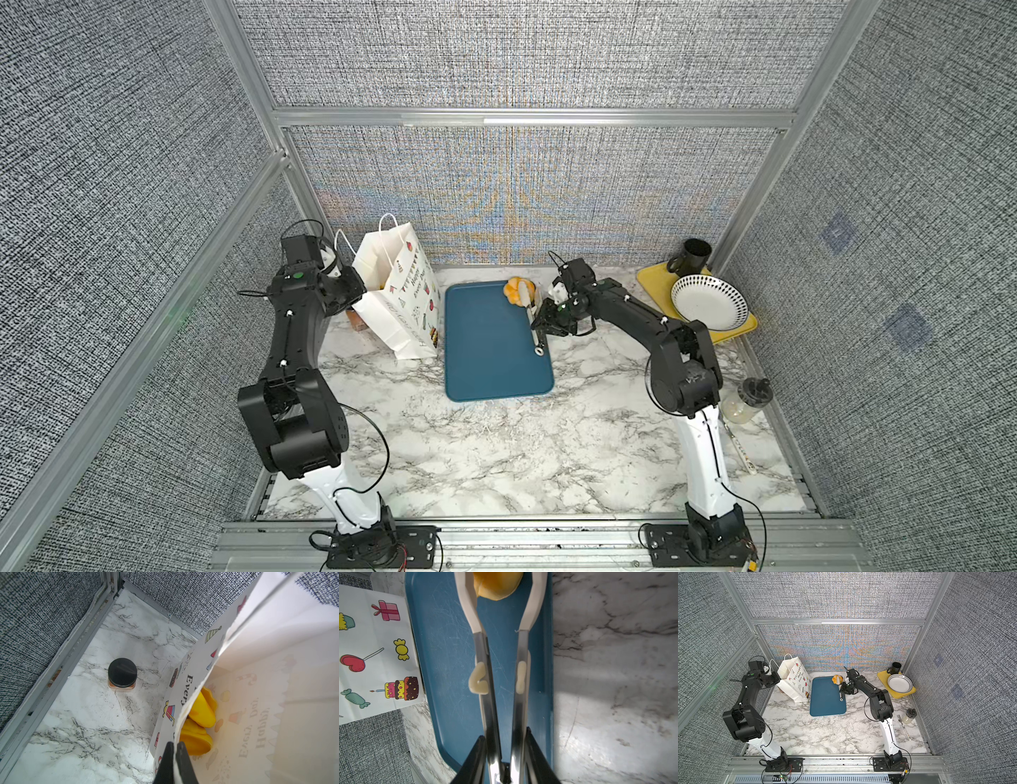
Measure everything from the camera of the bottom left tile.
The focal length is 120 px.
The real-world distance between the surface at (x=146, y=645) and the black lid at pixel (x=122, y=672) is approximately 152 mm.
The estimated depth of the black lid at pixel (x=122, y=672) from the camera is 183 mm.
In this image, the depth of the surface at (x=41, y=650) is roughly 245 mm.
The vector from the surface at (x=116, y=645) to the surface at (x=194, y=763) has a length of 290 mm.
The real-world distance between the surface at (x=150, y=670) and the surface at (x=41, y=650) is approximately 226 mm.
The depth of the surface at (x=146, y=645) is 315 mm.
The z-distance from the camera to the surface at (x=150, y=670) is 308 mm.
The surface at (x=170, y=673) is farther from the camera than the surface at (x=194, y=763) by 110 mm.
